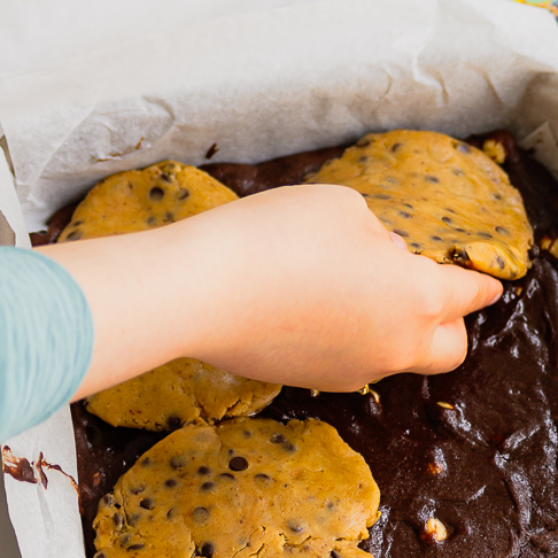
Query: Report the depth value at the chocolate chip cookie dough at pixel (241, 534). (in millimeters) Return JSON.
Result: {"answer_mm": 377}
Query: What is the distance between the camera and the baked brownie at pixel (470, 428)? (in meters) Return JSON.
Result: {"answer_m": 0.412}
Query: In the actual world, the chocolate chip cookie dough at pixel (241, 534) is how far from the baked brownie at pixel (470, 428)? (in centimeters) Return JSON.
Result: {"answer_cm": 9.0}
